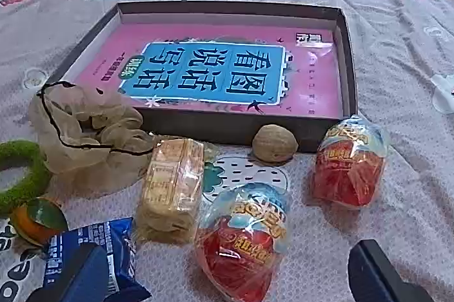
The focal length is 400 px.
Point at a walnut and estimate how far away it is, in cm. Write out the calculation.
Pixel: (272, 143)
Edges: (254, 136), (293, 155)
Span in the image = sqrt((293 - 254)**2 + (155 - 136)**2) = 43 px
True span ~ 3.4 cm
Distance = focal length * true span / span in the image = 400 * 3.4 / 43 = 31.6 cm
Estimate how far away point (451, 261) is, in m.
0.225
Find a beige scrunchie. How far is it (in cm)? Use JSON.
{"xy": [87, 143], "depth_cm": 28.6}
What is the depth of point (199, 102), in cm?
37.6
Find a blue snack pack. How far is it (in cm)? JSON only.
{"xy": [122, 284], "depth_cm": 20.5}
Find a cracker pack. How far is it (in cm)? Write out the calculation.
Pixel: (171, 188)
Edges: (142, 186), (201, 195)
Span in the image = sqrt((201 - 142)**2 + (195 - 186)**2) = 60 px
True span ~ 3.9 cm
Distance = focal length * true span / span in the image = 400 * 3.9 / 60 = 26.0 cm
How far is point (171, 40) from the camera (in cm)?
47.4
